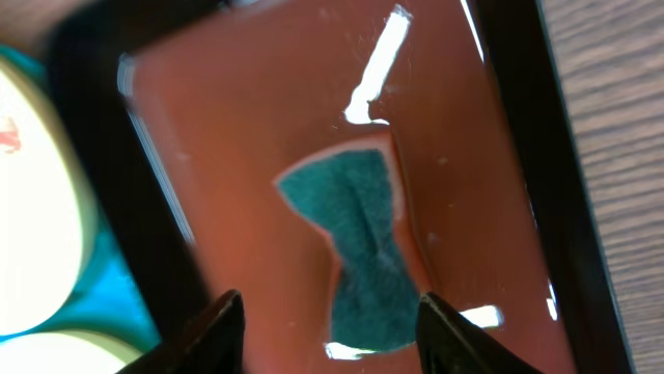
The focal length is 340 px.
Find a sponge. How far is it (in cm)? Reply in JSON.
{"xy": [357, 249], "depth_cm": 14.3}
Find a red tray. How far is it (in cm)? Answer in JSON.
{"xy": [259, 124], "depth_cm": 16.5}
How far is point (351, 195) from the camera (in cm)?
13.7
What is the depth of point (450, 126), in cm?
14.8
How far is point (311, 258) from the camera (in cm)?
17.4
